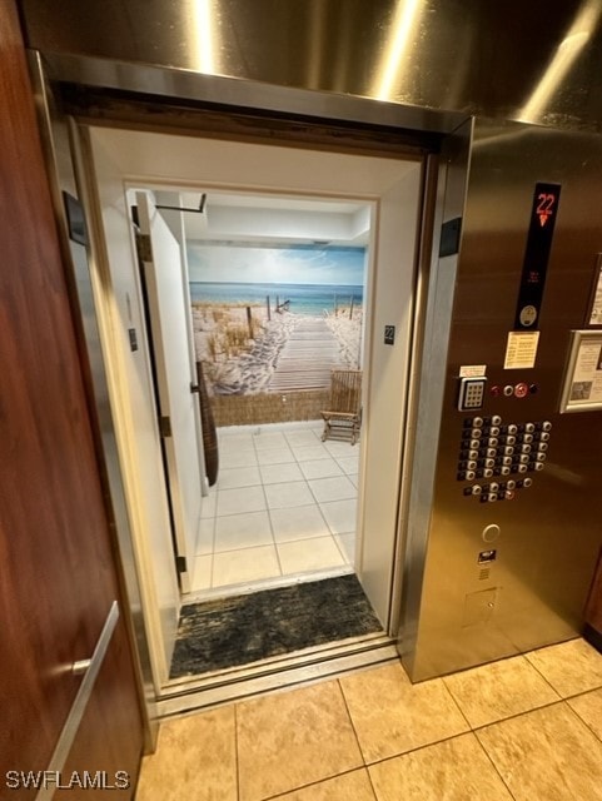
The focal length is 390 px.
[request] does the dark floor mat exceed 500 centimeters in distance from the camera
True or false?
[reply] false
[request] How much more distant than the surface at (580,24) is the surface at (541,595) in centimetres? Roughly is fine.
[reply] roughly 64 centimeters
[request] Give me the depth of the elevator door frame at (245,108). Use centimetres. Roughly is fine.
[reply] roughly 128 centimeters
